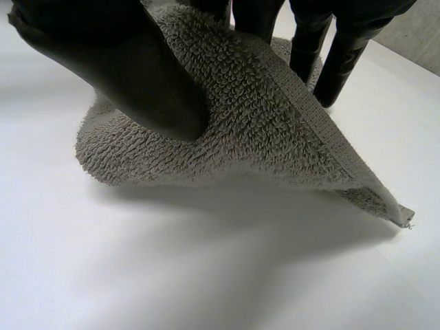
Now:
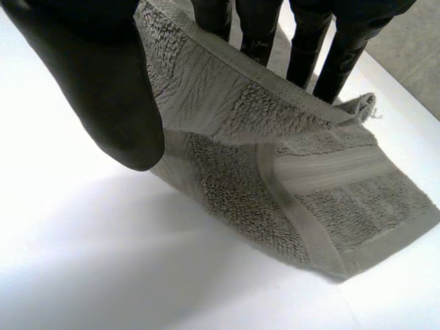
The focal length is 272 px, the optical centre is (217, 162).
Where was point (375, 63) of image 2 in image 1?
[382, 48]
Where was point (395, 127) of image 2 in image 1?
[428, 114]
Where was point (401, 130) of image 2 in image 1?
[435, 115]
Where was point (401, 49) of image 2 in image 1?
[408, 29]
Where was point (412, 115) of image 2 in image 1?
[439, 95]
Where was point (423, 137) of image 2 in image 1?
out of view
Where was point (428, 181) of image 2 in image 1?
out of view
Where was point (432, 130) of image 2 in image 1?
out of view
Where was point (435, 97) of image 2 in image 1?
out of view
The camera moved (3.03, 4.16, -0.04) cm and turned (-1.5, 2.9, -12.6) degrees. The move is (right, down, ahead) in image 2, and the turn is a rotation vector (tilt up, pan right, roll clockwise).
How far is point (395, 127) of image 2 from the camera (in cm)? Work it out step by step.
Same point in image 1: (428, 114)
Lens distortion: small
Without the rotation = (428, 114) rotated by (1.5, -2.9, 12.6) degrees = (413, 153)
Shift in y = 153 - 127 = 26 px
Pixels from centre = 153 - 162 = -9 px
Depth = (focal length * move down - pixels from centre * move ahead) / shift = (272 * 4.16 - (-9) * (-0.04)) / 26 = (1131.52 - 0.36) / 26 = 1131.16 / 26 = 43.5 cm
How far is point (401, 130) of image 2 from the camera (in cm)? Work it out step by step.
Same point in image 1: (435, 115)
Lens distortion: small
Without the rotation = (435, 115) rotated by (1.5, -2.9, 12.6) degrees = (419, 155)
Shift in y = 155 - 130 = 25 px
Pixels from centre = 155 - 162 = -7 px
Depth = (focal length * move down - pixels from centre * move ahead) / shift = (272 * 4.16 - (-7) * (-0.04)) / 25 = (1131.52 - 0.28) / 25 = 1131.24 / 25 = 45.2 cm
